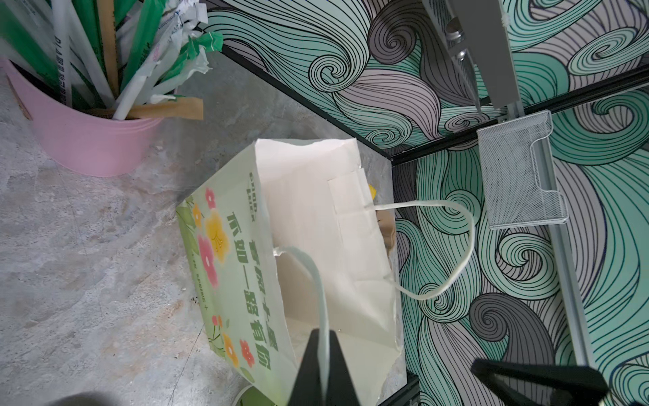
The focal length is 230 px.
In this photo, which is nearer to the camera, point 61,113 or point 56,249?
point 61,113

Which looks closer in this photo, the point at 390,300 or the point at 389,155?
the point at 390,300

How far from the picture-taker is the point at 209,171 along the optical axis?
0.386 m

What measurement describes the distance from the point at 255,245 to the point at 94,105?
0.723ft

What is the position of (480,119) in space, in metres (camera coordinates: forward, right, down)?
(0.696, 0.490, -0.253)

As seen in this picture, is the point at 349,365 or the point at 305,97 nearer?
the point at 349,365

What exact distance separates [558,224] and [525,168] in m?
0.149

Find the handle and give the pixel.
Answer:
(322, 310)

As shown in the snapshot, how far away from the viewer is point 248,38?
459mm

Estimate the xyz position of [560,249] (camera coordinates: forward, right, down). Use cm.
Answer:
(55.9, 59.3, 9.6)

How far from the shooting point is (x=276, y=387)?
0.189 metres

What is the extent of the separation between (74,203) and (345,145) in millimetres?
323

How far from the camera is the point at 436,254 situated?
77.8 centimetres

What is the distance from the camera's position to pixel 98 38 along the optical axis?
18.9cm

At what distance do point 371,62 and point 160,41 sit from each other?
0.450 m

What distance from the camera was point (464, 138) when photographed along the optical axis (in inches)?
29.56

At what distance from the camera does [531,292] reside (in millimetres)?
604

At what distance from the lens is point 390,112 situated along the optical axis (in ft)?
2.220
